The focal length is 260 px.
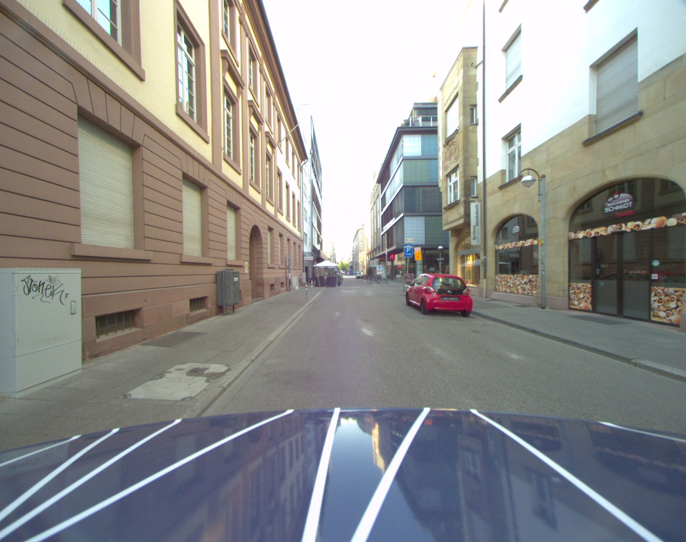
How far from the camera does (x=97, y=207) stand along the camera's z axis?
4694mm

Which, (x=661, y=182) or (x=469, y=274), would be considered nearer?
(x=661, y=182)

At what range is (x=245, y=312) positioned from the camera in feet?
32.7

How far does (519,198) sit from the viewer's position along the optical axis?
1076 centimetres

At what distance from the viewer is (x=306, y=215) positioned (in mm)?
31925

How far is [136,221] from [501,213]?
13.2 m

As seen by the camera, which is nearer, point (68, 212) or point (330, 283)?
point (68, 212)

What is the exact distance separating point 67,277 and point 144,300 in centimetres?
156

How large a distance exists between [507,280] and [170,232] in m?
12.9

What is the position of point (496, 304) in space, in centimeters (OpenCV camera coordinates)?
(688, 150, 1202)

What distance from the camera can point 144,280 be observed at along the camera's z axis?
5450 mm

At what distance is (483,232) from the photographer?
44.5 ft

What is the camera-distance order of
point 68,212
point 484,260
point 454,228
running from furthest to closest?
point 454,228 > point 484,260 > point 68,212

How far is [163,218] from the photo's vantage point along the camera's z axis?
6114mm

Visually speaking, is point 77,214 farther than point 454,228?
No

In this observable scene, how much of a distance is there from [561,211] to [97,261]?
39.9 feet

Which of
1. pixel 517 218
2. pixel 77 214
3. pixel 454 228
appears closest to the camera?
pixel 77 214

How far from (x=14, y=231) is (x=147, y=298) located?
245 cm

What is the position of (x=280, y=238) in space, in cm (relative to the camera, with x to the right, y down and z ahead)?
(-445, -229, 1873)

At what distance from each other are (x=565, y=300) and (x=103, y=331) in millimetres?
12155

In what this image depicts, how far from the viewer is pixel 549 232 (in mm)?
9271

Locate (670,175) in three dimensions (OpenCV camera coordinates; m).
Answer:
(7.08, -2.05, 5.91)

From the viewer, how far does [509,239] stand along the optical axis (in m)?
12.8
